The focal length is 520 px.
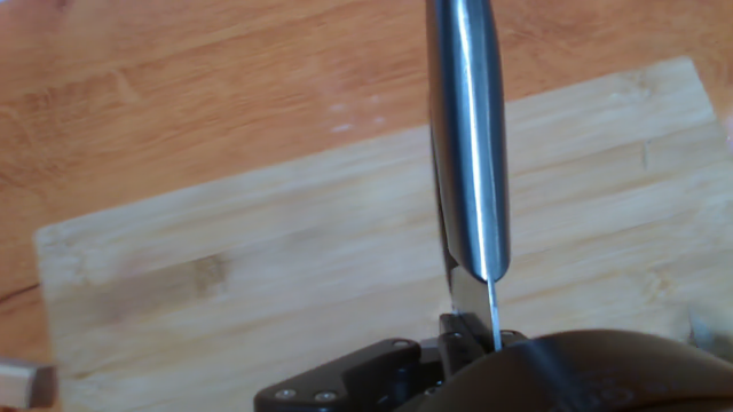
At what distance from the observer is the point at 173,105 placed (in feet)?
0.93

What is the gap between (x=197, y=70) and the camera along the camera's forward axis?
0.29m

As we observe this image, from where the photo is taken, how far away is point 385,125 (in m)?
0.27

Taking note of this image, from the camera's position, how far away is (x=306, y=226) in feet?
0.81

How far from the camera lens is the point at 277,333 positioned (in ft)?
0.79

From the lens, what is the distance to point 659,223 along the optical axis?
237 millimetres

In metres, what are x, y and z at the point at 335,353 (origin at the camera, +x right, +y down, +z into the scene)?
(-0.018, 0.066, 0.236)

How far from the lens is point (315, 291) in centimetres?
24.2

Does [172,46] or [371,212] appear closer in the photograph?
[371,212]

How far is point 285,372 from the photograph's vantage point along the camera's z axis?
0.774ft

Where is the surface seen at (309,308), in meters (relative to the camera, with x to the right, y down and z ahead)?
(-0.030, 0.047, 0.241)

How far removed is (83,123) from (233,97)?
85 mm

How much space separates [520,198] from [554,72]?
7.6 cm

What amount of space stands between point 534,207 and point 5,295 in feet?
0.90

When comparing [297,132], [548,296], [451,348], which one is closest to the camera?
[451,348]

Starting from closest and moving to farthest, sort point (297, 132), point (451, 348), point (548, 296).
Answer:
point (451, 348), point (548, 296), point (297, 132)

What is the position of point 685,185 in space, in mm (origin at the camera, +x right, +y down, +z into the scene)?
(143, -10, 239)

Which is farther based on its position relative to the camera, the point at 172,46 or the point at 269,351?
the point at 172,46

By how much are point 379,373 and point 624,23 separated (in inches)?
9.45

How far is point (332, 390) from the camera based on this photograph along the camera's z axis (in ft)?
0.36

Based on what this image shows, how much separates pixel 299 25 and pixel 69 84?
13.3 cm

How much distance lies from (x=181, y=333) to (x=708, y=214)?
24.8 centimetres

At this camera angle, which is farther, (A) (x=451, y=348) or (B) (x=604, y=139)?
(B) (x=604, y=139)
